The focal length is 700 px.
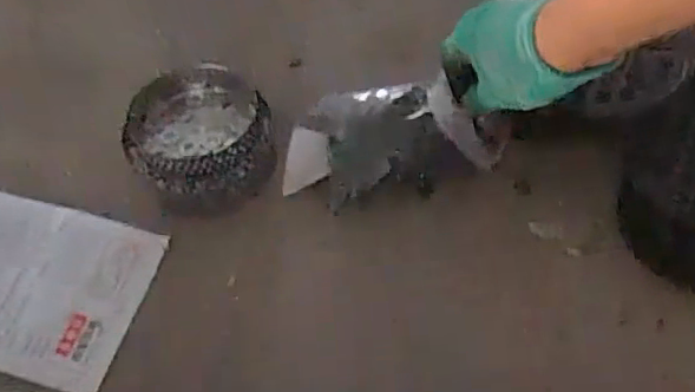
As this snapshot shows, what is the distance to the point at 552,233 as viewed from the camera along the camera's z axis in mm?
557

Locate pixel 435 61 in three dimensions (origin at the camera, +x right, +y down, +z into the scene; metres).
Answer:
(0.142, -0.214, 1.113)

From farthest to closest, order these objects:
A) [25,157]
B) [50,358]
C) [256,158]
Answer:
[25,157], [256,158], [50,358]

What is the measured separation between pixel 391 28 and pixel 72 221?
2.240ft

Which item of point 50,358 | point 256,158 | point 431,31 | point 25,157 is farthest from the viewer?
point 431,31

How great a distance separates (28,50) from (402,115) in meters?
0.482

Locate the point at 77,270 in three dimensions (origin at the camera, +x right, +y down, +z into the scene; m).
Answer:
(-0.215, 0.059, 0.554)

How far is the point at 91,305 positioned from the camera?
535 mm

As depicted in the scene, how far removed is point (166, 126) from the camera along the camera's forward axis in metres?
0.584

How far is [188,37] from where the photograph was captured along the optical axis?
42.90 inches

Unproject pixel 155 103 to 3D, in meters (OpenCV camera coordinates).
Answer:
(-0.164, -0.079, 0.595)

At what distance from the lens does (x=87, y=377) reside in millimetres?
507

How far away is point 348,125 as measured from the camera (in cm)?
56.6

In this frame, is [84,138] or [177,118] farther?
[84,138]

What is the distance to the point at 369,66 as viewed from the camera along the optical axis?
3.768 feet

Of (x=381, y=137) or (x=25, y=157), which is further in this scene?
(x=25, y=157)

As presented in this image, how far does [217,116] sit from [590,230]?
1.058ft

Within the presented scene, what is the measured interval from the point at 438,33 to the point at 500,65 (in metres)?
0.654

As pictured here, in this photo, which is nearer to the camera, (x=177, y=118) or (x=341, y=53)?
(x=177, y=118)

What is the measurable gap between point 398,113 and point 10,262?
1.096 feet

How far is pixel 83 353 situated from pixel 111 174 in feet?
1.187

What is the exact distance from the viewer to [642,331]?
22.89 inches

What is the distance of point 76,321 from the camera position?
529 millimetres
